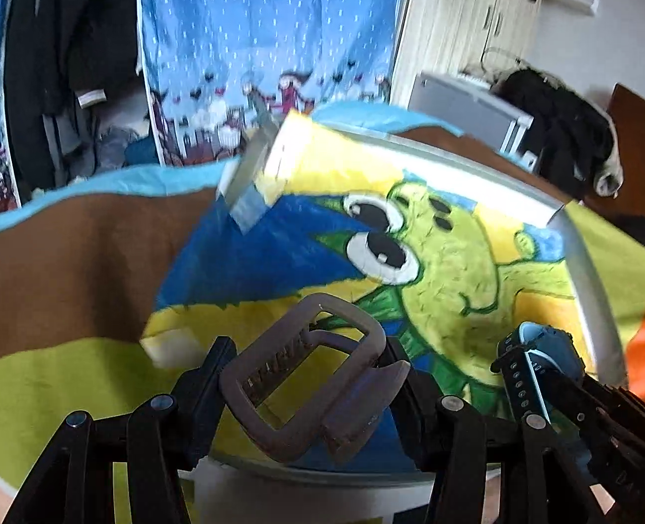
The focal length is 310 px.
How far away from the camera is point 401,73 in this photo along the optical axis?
79.0cm

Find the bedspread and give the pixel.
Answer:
[30, 367]

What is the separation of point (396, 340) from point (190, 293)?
0.289ft

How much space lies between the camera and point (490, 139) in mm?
604

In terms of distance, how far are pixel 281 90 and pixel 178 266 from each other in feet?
2.23

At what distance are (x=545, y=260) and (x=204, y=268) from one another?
31.6 centimetres

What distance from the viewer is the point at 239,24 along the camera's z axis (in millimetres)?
530

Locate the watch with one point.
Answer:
(537, 356)

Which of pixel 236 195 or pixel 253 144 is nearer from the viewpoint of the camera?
pixel 236 195

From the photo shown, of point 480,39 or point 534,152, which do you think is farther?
point 480,39

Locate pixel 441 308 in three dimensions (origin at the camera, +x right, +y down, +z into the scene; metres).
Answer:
(0.082, 0.031, 0.196)

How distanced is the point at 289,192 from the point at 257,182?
0.03 meters

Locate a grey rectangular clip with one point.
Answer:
[303,371]

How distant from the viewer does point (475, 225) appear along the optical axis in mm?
256

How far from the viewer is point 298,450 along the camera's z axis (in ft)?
0.24

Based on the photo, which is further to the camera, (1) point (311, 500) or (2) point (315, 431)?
(1) point (311, 500)

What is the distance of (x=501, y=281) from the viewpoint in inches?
8.86

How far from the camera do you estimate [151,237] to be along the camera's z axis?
7.77 inches

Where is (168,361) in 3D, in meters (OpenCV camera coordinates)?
(-0.057, 0.037, 0.099)

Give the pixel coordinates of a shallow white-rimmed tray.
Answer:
[593, 288]

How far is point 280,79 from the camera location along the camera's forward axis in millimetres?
639
